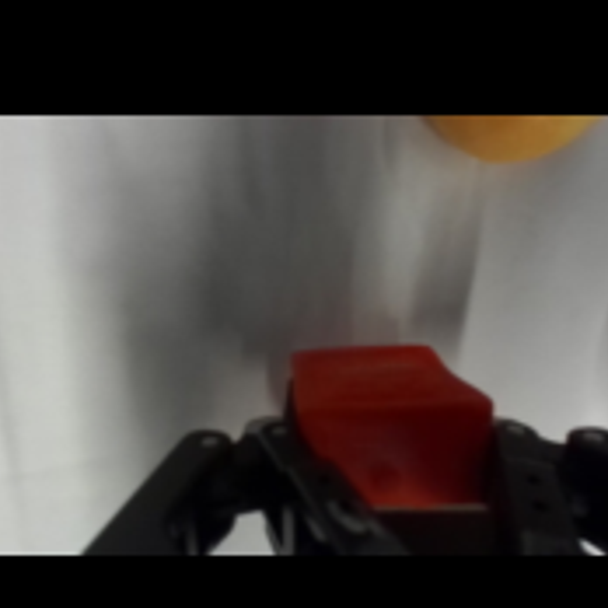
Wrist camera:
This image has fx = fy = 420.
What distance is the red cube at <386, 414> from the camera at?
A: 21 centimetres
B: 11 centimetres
B
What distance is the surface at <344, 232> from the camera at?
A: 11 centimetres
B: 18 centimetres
B
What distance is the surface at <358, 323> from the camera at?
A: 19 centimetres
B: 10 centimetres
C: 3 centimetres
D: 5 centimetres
A
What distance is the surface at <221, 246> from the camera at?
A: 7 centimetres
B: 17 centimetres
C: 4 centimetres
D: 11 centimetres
B
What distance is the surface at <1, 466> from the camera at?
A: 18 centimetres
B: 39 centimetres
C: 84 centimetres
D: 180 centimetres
A
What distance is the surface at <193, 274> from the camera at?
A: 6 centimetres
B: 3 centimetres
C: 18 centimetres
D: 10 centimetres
C
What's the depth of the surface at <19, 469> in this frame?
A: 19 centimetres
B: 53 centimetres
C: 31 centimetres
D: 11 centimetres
A
